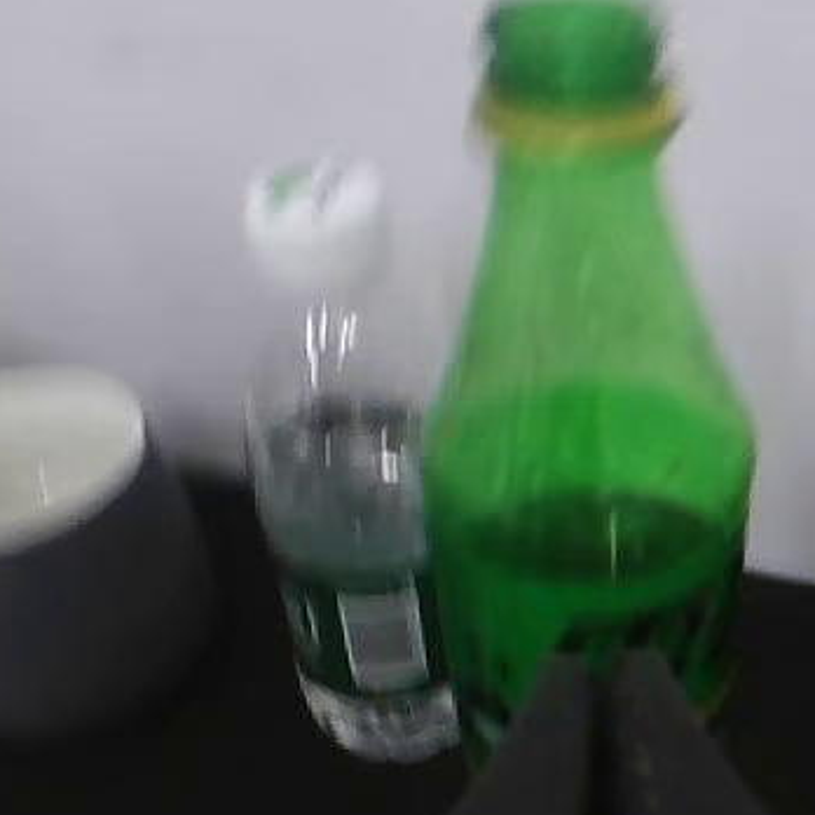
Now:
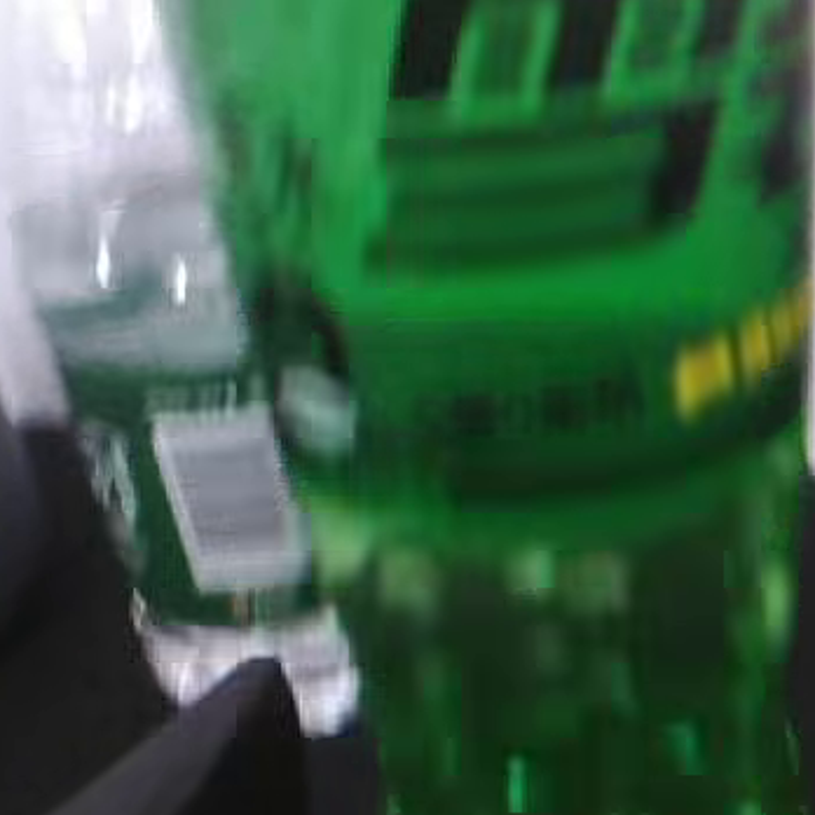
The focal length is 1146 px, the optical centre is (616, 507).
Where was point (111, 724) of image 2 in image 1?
[288, 751]
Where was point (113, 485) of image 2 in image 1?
[304, 617]
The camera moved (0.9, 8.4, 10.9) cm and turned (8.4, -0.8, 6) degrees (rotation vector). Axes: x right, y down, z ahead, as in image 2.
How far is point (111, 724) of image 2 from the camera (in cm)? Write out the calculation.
Match in image 1: (288, 751)
Lens distortion: small
Corrected for the turn = (288, 751) rotated by (-8.4, 0.8, -6) degrees = (328, 966)
Shift in y = 966 - 724 = 242 px
Pixels from centre = 966 - 507 = 459 px
Depth = (focal length × move down - pixels from centre × move ahead) / shift = (1146 × 8.4 - 459 × 10.9) / 242 = (9626.4 - 5003.1) / 242 = 4623.3 / 242 = 19.1 cm
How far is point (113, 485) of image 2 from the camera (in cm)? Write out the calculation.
Match in image 1: (304, 617)
Lens distortion: small
Corrected for the turn = (304, 617) rotated by (-8.4, 0.8, -6) degrees = (335, 822)
Shift in y = 822 - 485 = 337 px
Pixels from centre = 822 - 507 = 315 px
Depth = (focal length × move down - pixels from centre × move ahead) / shift = (1146 × 8.4 - 315 × 10.9) / 337 = (9626.4 - 3433.5) / 337 = 6192.9 / 337 = 18.4 cm
